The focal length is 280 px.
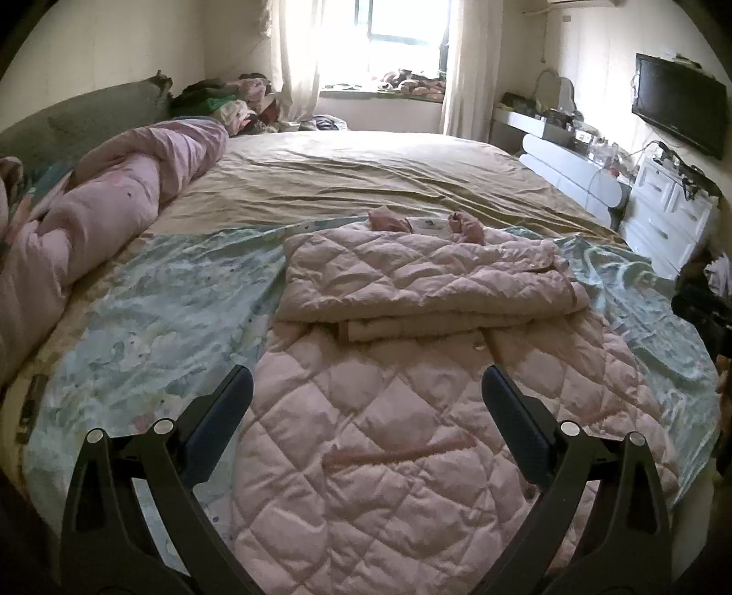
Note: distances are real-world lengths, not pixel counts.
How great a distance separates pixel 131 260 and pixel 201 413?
0.661 m

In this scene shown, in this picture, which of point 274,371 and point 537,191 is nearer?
point 274,371

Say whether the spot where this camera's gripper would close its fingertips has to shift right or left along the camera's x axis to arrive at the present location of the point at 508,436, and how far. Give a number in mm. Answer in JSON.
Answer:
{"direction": "right", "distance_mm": 50}

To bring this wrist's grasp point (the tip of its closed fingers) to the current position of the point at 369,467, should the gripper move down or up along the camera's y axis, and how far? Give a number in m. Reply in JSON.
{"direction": "down", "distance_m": 0.118}

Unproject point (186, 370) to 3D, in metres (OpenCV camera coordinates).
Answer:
(-0.241, 0.105, 0.315)

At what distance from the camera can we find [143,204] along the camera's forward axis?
22.07 inches

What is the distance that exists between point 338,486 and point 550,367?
0.288m

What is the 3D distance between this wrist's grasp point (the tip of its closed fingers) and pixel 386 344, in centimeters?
20.8

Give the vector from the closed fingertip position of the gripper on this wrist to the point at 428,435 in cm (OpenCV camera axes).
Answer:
(6.1, 10.2, 10.9)

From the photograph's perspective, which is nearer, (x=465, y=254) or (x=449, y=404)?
(x=449, y=404)

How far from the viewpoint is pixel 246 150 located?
1153mm

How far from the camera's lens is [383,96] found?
223.9 centimetres

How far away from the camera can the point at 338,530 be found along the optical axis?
0.167m

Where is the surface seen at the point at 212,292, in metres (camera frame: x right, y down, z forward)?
(-0.267, 0.001, 0.442)

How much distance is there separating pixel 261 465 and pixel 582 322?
479 millimetres

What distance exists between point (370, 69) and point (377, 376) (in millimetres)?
3317

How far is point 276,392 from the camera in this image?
0.868 feet

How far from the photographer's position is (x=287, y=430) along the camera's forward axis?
23.3 centimetres

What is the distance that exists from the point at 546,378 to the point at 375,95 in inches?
109.64

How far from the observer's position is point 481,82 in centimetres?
199.1

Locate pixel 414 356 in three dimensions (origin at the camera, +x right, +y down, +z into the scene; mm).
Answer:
(57, 76, 322)

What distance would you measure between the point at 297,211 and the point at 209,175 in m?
0.565

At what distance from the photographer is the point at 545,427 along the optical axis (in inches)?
2.60

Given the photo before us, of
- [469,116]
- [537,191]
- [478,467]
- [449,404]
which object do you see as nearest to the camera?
[478,467]

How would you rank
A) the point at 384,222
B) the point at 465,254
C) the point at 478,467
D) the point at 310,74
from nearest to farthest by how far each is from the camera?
the point at 478,467, the point at 465,254, the point at 384,222, the point at 310,74

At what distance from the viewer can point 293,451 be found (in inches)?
8.63

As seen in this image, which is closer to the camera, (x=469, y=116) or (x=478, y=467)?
(x=478, y=467)
